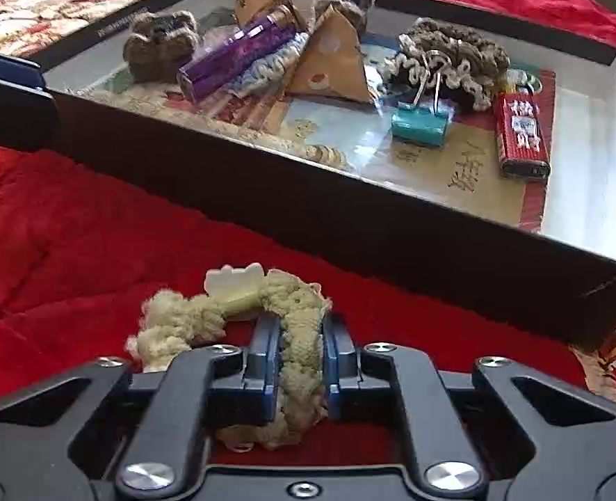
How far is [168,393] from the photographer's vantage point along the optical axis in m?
0.079

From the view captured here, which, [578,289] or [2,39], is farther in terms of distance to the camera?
[2,39]

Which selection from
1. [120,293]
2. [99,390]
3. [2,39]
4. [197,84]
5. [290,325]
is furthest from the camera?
[2,39]

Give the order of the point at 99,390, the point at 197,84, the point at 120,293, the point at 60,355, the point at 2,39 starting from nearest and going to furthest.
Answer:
the point at 99,390 → the point at 60,355 → the point at 120,293 → the point at 197,84 → the point at 2,39

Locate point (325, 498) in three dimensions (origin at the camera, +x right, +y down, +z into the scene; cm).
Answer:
(0.2, 2.9, 5.6)

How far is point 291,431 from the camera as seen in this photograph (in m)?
0.130

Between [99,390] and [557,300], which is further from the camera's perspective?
[557,300]

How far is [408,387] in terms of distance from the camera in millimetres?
84

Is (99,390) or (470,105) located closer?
(99,390)

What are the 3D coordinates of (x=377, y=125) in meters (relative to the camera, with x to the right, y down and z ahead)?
(0.036, -0.064, 0.260)

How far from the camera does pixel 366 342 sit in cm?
17.5

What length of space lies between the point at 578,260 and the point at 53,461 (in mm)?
147

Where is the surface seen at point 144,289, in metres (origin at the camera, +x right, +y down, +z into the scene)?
(-0.062, 0.015, 0.192)

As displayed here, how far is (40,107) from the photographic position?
0.135 metres

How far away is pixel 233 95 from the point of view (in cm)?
28.2

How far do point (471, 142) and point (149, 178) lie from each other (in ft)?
0.517

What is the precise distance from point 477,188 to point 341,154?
6.6cm

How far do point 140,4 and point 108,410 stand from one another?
32.9 cm

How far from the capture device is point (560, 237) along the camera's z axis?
20.0 centimetres

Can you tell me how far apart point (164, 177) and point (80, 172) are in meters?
0.058

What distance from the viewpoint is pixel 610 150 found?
0.233 meters

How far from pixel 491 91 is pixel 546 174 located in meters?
0.069

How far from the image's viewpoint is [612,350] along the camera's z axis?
0.545ft
